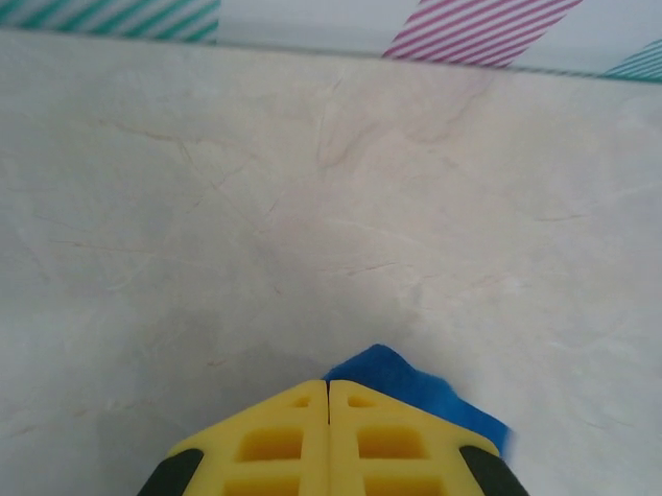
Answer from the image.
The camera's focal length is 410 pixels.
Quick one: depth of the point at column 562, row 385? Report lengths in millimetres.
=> 203 millimetres
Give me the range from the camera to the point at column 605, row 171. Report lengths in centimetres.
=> 24.8 centimetres
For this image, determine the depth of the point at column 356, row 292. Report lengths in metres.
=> 0.176 metres
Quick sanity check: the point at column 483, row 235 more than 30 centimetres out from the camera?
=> No
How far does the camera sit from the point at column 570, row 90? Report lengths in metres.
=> 0.253 metres
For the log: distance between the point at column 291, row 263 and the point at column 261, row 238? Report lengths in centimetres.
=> 1.6 centimetres
